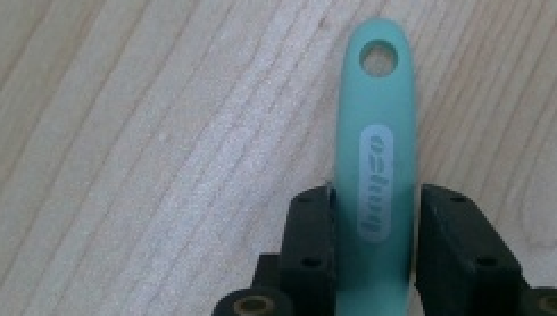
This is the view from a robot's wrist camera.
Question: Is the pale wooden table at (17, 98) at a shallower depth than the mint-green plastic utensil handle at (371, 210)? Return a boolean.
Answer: false

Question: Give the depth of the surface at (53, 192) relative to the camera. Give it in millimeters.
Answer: 119 mm

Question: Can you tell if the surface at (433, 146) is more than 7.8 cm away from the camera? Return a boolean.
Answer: true

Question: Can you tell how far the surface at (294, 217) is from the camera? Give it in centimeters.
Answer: 8.5 cm

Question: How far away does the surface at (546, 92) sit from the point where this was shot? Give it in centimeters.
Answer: 10.6 cm

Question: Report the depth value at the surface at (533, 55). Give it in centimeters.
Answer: 10.7 cm

